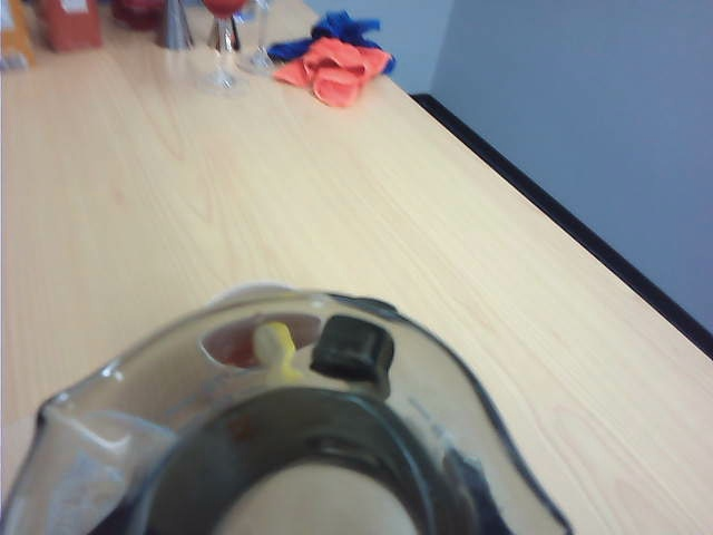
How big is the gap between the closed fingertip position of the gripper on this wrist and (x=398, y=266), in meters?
0.412

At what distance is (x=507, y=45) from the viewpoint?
1943 mm

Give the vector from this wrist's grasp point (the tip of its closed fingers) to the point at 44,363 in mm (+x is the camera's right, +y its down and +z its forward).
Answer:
(-217, 32, 265)

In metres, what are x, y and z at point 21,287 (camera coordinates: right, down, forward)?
(-0.273, 0.017, 0.406)

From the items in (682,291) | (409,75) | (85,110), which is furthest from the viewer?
(409,75)

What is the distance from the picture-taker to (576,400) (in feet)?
1.380

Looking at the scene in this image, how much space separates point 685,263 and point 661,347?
4.076ft

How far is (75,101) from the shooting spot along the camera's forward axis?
2.044ft

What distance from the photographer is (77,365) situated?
0.365 meters

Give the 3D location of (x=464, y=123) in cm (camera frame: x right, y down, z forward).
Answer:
(45.5, -64.2, 228.3)

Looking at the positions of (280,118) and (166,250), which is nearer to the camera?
(166,250)

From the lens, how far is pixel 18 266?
1.383ft

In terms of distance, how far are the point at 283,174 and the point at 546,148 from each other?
1.550 metres

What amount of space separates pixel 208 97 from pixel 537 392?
55.4cm

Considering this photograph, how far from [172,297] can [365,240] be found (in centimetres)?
19.8

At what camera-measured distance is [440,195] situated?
61.2cm

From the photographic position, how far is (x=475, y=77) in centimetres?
214.8

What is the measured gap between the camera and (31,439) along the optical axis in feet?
1.047

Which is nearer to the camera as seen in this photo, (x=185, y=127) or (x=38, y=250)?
(x=38, y=250)

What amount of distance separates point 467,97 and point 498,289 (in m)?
1.905

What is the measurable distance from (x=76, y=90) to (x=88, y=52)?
11.7 cm

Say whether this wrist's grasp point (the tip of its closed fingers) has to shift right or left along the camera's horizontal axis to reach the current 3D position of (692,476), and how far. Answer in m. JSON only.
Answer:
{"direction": "right", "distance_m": 0.260}

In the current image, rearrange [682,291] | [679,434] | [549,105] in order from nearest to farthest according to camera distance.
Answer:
[679,434]
[682,291]
[549,105]

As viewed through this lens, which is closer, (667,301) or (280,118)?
(280,118)

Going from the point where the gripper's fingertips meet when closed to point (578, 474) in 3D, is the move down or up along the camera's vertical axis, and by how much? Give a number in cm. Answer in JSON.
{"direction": "down", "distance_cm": 11.5}

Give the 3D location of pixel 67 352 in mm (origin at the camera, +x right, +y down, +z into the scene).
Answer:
(-215, 63, 371)

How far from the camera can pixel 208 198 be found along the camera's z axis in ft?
1.737
